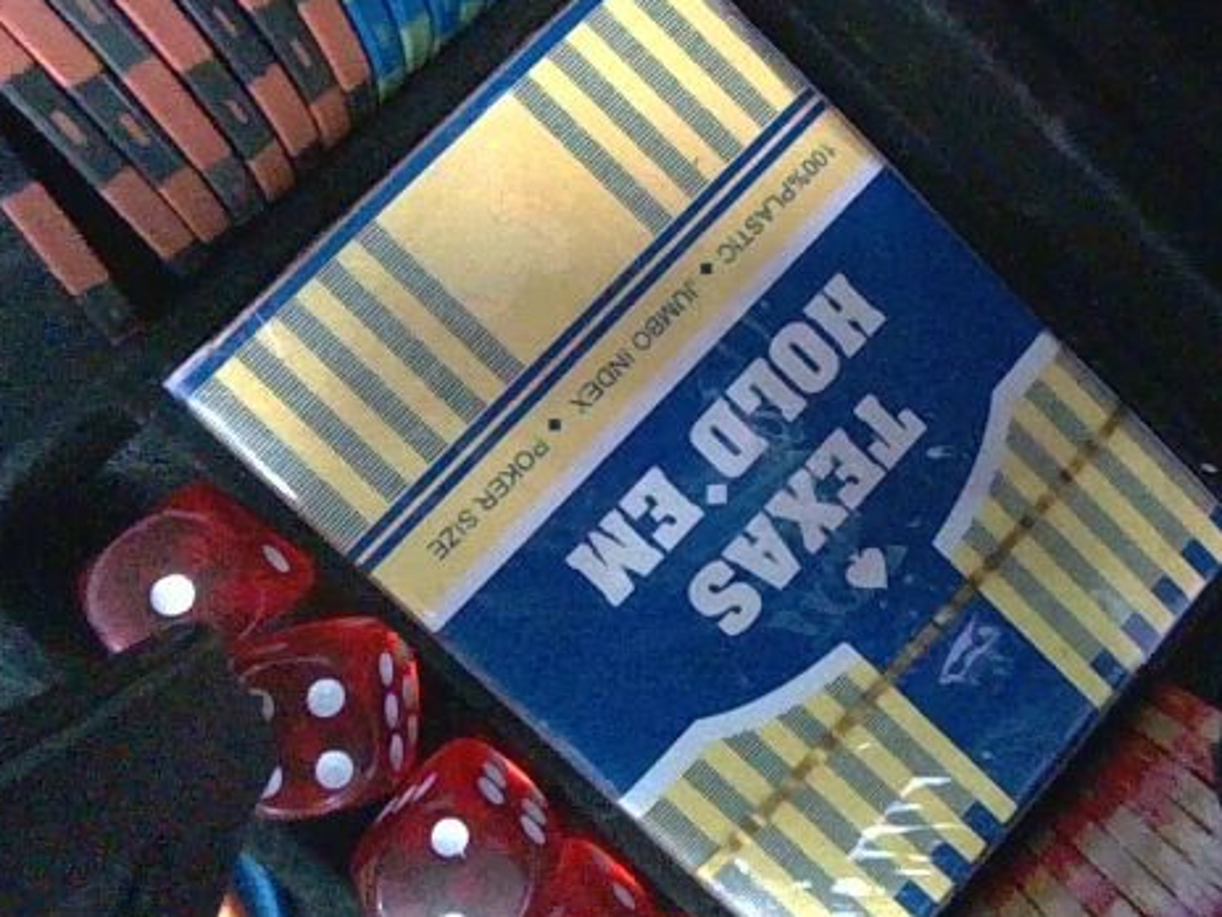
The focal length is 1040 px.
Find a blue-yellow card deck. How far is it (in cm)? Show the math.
Location: (651, 393)
Endpoints: (412, 156), (1041, 786)
Apparent size = √((1041 - 412)² + (786 - 156)²) = 890 px
Actual size ≈ 8.9 cm
Depth = focal length · actual size / apparent size = 1040 · 8.9 / 890 = 10.4 cm
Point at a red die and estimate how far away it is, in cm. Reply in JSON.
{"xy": [201, 559], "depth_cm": 10.0}
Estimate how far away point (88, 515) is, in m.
0.108
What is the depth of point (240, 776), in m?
0.089
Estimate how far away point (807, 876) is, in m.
0.101
